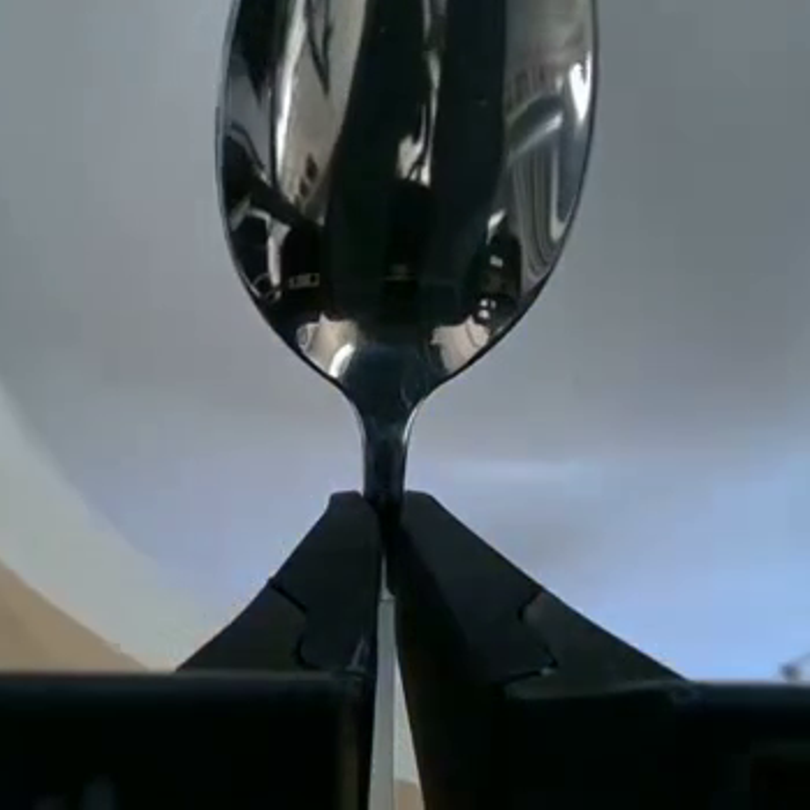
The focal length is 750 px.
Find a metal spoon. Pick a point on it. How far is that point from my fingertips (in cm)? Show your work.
Where the fingertips would meet: pixel (382, 530), depth: about 11.0 cm
Metal spoon: pixel (406, 100), depth: about 8.4 cm
Forward = object depth - fingertip depth = 8.4 - 11.0 = -2.6 cm
Right of the fingertips: about 0.0 cm
Down from the fingertips: about -5.3 cm
Total distance = sqrt(forward^2 + right^2 + down^2) = sqrt((-2.6)^2 + 0.0^2 + (-5.3)^2) = 5.9 cm
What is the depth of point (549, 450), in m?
0.168
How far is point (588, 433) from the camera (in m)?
0.164
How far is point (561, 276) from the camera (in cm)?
14.7
